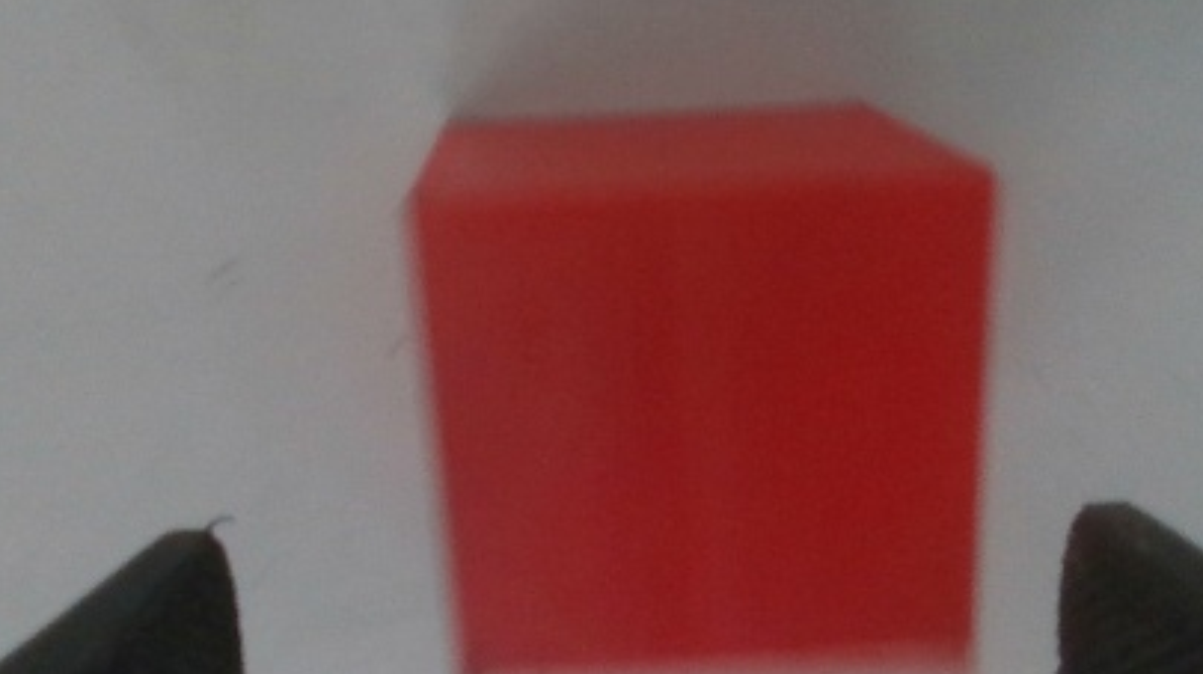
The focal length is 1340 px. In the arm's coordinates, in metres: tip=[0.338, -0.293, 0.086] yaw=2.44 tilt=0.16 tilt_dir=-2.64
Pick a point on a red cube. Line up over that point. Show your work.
Red cube: pixel (693, 408)
Spot straight below the gripper: (642, 503)
Error right in the image ≈ 0.006 m
Error up in the image ≈ 0.010 m
Image right, in the arm's axes = (cos(yaw), sin(yaw)) = (cos(2.44), sin(2.44)) = (-0.764, 0.645)
Image up, in the arm's axes = (-sin(yaw), cos(yaw)) = (-0.645, -0.764)
Move = error right * image right + error up * image up = 0.006 * (-0.764, 0.645) + 0.010 * (-0.645, -0.764) = (-0.011, -0.004) m
Target = tip + move = (0.338, -0.293) + (-0.011, -0.004) = (0.327, -0.297) m
Distance to move = sqrt((-0.011)^2 + (-0.004)^2) = 0.012 m
Lined up already (within 0.02 m)? 0.012 < 0.02, so yes
